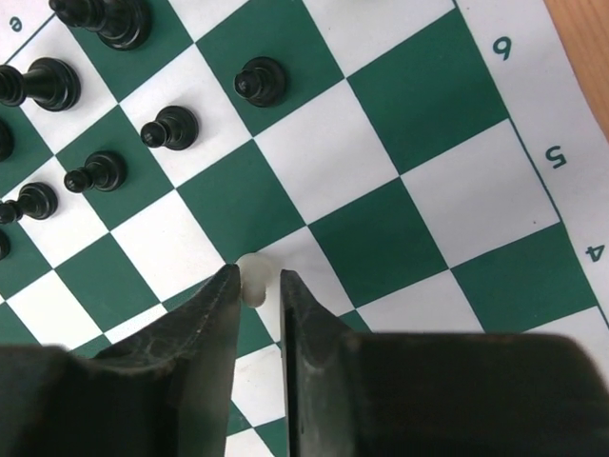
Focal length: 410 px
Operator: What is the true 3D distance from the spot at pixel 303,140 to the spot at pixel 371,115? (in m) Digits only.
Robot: 0.024
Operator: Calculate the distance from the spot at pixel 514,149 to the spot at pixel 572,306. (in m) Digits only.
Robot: 0.061
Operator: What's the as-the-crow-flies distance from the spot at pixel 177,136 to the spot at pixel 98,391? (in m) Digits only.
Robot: 0.110
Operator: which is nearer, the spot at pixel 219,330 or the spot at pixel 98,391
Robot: spot at pixel 98,391
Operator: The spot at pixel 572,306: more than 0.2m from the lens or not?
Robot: No
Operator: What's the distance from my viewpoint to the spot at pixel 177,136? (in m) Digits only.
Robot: 0.138
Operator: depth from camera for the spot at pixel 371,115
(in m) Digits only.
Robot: 0.135
